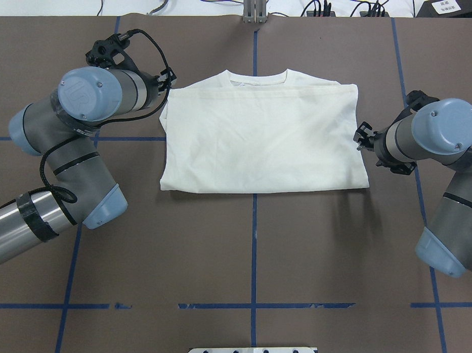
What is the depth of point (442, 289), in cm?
77.7
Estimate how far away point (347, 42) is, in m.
1.019
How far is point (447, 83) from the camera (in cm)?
97.1
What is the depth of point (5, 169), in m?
0.860
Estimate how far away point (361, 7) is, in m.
1.184
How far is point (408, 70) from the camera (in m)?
0.980
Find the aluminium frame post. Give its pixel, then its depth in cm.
(254, 11), 99.3 cm
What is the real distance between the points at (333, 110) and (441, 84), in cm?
33.0
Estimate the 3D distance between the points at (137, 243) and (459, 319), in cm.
72.5
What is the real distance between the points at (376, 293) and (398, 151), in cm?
34.8
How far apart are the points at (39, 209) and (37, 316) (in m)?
0.346
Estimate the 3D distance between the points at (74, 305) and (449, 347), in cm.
79.6
